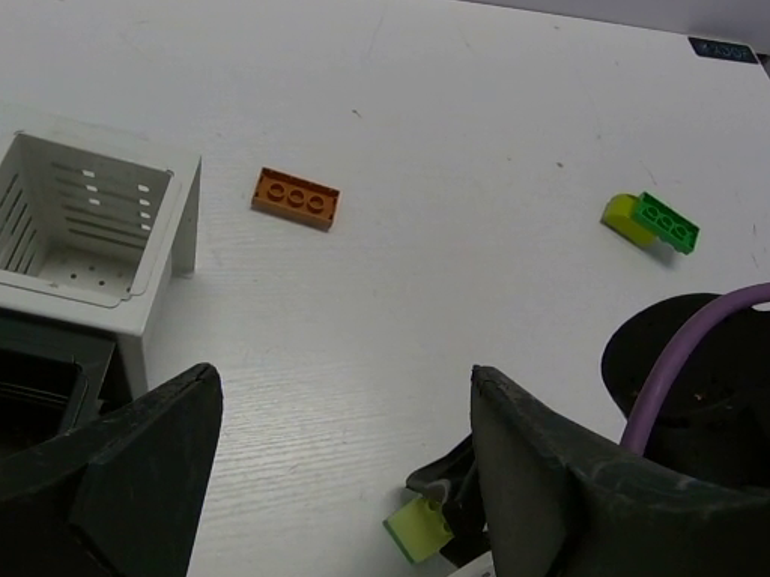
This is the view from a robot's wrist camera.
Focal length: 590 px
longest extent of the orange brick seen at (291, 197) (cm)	6.4
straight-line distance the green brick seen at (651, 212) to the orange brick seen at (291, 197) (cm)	33.3
